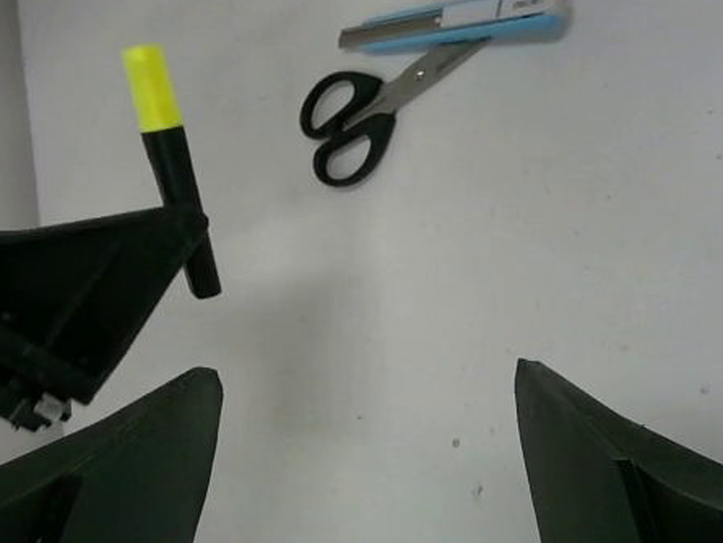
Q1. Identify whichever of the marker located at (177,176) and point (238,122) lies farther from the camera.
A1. Point (238,122).

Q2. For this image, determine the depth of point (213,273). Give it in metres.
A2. 0.278 m.

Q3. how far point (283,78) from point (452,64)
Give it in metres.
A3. 0.133 m.

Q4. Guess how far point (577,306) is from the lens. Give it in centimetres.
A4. 28.1 cm.

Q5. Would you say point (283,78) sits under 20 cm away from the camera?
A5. No.

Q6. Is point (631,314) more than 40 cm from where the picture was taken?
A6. No.

